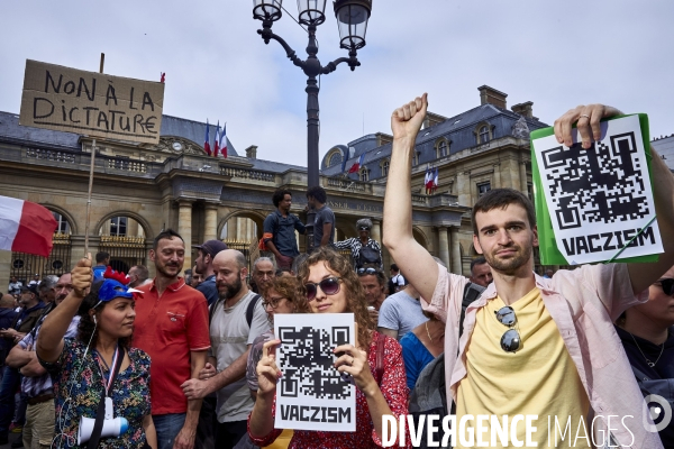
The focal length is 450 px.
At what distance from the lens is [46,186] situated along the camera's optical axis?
18844mm

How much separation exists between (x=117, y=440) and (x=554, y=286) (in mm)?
2590

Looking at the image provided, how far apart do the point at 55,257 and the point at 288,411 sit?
27166 millimetres

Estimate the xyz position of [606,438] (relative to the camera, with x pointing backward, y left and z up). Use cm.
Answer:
(-166, -98, -78)

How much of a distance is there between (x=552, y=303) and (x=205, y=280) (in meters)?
4.33

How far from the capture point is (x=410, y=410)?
221 cm

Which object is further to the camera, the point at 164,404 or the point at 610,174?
the point at 164,404

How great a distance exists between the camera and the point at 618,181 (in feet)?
5.87

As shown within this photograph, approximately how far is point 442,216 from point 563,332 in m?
28.2

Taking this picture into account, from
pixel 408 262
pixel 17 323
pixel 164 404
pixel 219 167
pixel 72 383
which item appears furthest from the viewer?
pixel 219 167

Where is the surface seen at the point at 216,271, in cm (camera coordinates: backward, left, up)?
(-399, 106, -41)

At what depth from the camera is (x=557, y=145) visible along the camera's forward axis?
1.88m

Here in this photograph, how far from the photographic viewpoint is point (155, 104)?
4645 mm

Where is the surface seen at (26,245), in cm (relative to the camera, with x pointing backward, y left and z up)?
(-486, 333, -22)

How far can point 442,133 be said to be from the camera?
41094 mm

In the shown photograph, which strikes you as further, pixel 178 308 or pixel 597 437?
pixel 178 308

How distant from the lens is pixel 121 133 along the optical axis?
14.5ft

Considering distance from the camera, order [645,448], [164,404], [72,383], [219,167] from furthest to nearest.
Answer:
[219,167] → [164,404] → [72,383] → [645,448]

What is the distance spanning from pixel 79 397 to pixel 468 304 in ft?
7.61

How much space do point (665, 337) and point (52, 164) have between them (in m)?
21.5

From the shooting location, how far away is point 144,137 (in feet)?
14.9

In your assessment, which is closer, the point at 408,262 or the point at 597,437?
the point at 597,437

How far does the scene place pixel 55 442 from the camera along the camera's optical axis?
2.64 metres
